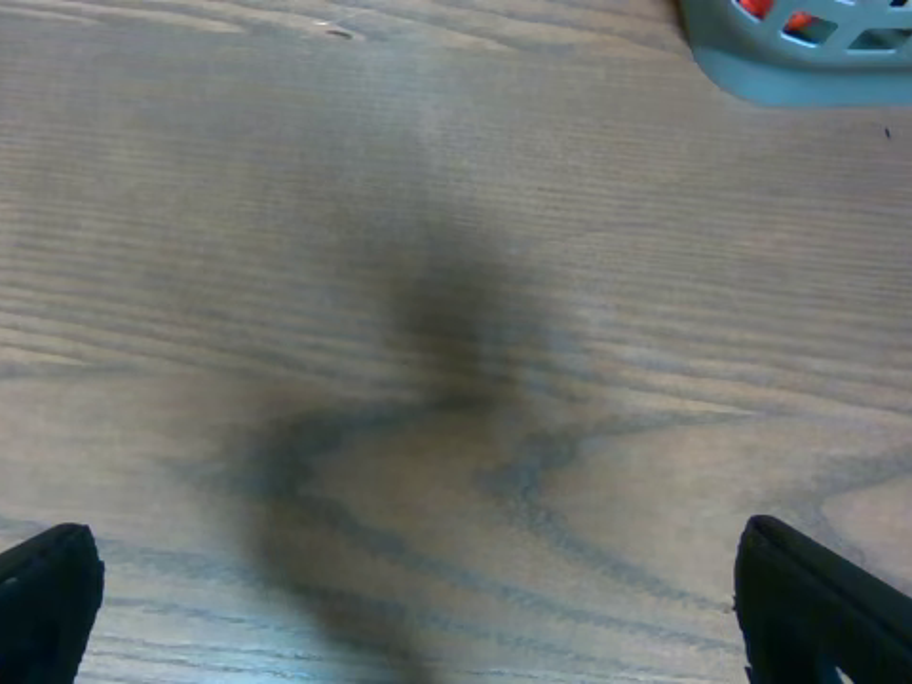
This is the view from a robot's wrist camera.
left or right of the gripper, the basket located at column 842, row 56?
Right.
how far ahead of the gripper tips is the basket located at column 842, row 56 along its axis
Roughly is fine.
23 cm.
